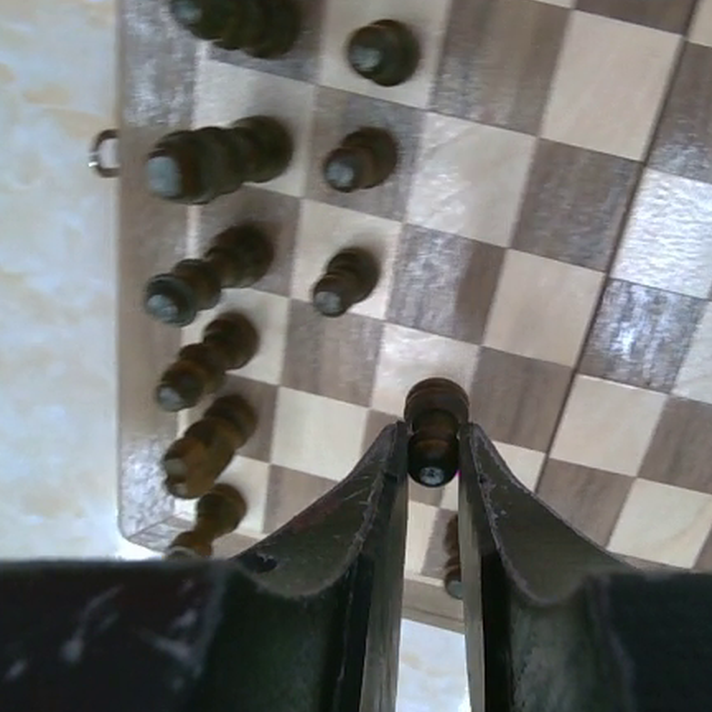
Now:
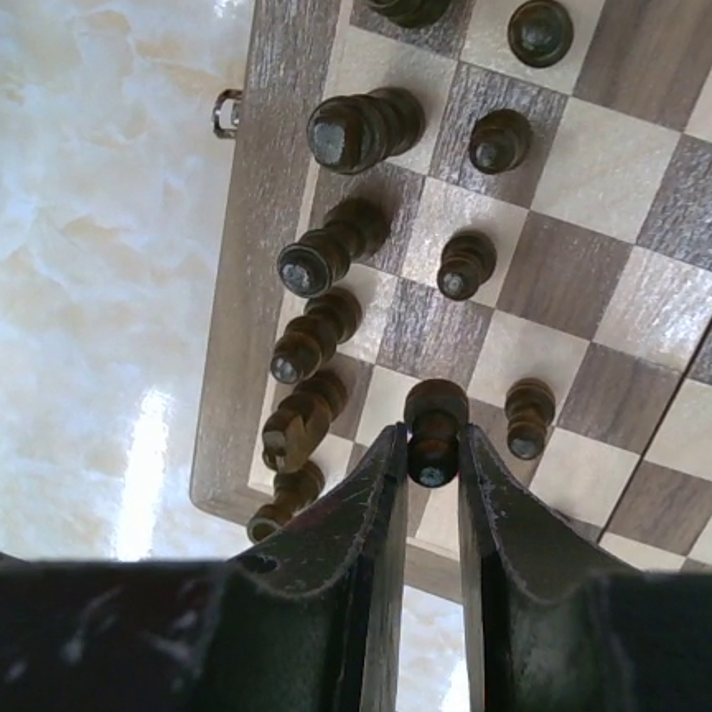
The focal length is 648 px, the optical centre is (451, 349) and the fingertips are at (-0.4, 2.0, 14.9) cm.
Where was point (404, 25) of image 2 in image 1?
[259, 56]
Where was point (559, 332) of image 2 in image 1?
[449, 339]
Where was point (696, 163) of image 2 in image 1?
[554, 165]
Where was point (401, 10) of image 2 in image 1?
[239, 43]
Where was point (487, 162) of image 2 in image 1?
[344, 181]
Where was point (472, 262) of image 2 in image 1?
[344, 279]
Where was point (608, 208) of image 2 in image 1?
[478, 215]
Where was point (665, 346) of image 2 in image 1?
[553, 345]
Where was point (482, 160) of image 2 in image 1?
[338, 180]
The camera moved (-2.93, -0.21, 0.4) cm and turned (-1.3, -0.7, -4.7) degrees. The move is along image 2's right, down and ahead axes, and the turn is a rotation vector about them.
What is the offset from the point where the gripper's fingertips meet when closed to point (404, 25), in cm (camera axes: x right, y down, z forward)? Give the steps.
Same point in image 1: (259, 56)
Lens distortion: small
With the camera's turn undone = (259, 56) rotated by (1.3, 0.7, 4.7) degrees = (291, 25)
Shift in x = 291 − 404 = -113 px
Pixels from centre = 291 − 451 = -160 px
Depth = (focal length × move right − pixels from centre × move ahead) ÷ shift = (648 × (-2.93) − (-160) × 0.4) ÷ (-113) = (-1898.64 − (-64)) ÷ (-113) = -1834.64 ÷ (-113) = 16.2 cm
Right of the camera = (x − centre x) × depth ÷ focal length = (404 − 451) × 16.2 ÷ 648 = -1.2 cm
Down from the camera = (y − centre y) × depth ÷ focal length = (25 − 349) × 16.2 ÷ 648 = -8.1 cm
Offset = (right, down, depth) − fingertips = (-1.2, -8.1, 16.2) − (-0.4, 2.0, 14.9) = (-0.8, -10.1, 1.3) cm
Between the fingers? no
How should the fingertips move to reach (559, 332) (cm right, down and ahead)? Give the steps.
Same point in image 1: (449, 339)
Lens distortion: small
With the camera's turn undone = (449, 339) rotated by (1.3, 0.7, 4.7) degrees = (458, 324)
Shift in x = 458 − 559 = -101 px
Pixels from centre = 458 − 451 = 7 px
Depth = (focal length × move right − pixels from centre × move ahead) ÷ shift = (648 × (-2.93) − 7 × 0.4) ÷ (-101) = (-1898.64 − 2.8) ÷ (-101) = -1901.44 ÷ (-101) = 18.8 cm
Right of the camera = (x − centre x) × depth ÷ focal length = (559 − 451) × 18.8 ÷ 648 = 3.1 cm
Down from the camera = (y − centre y) × depth ÷ focal length = (332 − 349) × 18.8 ÷ 648 = -0.5 cm
Offset = (right, down, depth) − fingertips = (3.1, -0.5, 18.8) − (-0.4, 2.0, 14.9) = (3.5, -2.5, 3.9) cm
Between the fingers? no
